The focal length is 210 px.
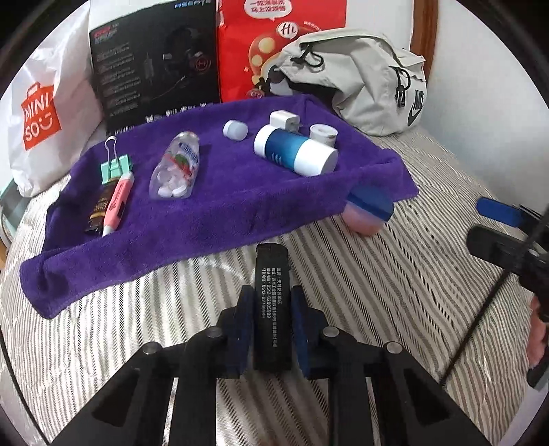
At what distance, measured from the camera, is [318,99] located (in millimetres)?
270

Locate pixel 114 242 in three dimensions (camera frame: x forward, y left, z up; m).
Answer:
(0.107, 0.100, -0.003)

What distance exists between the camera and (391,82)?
20.6 cm

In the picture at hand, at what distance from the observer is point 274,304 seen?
11.2cm

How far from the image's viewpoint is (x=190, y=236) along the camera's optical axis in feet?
0.42

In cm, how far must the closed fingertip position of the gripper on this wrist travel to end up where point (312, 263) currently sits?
3.5

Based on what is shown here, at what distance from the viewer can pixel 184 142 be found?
0.576ft

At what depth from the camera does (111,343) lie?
98 millimetres

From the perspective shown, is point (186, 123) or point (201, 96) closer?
point (186, 123)

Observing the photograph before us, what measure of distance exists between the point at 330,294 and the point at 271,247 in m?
0.05

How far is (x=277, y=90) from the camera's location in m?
0.30

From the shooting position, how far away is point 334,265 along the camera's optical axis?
0.14m

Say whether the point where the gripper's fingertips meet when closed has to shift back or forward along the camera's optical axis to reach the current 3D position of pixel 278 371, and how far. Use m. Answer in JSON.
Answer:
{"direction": "back", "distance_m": 0.032}

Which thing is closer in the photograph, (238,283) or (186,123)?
(238,283)

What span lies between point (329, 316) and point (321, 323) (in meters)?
0.04

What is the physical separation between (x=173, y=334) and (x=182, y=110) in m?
0.34

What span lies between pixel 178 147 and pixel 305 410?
218 millimetres

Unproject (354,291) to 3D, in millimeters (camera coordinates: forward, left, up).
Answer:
(130, -55, -36)

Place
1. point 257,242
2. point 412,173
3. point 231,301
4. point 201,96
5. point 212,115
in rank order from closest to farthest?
1. point 231,301
2. point 257,242
3. point 412,173
4. point 212,115
5. point 201,96

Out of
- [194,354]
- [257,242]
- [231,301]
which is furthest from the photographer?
[257,242]

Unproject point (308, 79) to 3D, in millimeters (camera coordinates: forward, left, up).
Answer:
(232, -53, 223)

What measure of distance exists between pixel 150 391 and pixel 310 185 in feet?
0.46

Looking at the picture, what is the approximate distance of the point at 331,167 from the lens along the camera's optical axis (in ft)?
0.57

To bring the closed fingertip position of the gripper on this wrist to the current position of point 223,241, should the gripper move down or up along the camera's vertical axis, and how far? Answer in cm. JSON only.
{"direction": "up", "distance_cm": 3.2}

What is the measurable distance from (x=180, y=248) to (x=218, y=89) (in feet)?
0.99

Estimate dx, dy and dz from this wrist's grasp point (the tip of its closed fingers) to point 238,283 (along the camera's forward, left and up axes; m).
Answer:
(0.002, 0.021, 0.005)
